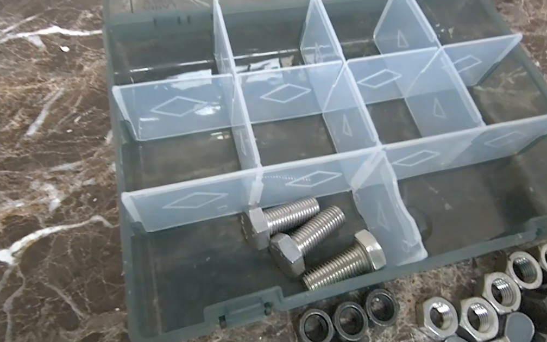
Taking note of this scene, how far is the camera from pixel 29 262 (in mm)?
219

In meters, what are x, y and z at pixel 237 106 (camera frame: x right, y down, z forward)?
(-0.023, -0.038, 0.230)

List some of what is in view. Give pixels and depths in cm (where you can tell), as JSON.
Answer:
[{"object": "dark nuts", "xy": [350, 319], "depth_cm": 22.7}, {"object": "box", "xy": [179, 328]}]

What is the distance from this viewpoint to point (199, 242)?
23.5cm

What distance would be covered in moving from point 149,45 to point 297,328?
212 millimetres

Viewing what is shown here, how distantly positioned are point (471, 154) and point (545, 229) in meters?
0.07

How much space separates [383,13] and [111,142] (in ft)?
0.77

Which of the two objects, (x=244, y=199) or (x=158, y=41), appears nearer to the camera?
(x=244, y=199)

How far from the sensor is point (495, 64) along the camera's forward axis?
0.974ft

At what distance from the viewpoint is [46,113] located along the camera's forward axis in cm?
26.3

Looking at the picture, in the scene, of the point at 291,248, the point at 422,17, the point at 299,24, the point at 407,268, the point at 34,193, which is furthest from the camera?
the point at 299,24

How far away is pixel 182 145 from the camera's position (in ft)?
0.86

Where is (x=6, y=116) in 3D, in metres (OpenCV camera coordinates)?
(-0.190, -0.036, 0.258)

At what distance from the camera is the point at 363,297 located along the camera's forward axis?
23.0cm

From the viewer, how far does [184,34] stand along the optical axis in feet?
0.89

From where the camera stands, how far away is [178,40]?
0.27m

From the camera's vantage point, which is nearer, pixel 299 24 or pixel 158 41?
pixel 158 41

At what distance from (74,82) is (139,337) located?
196 mm
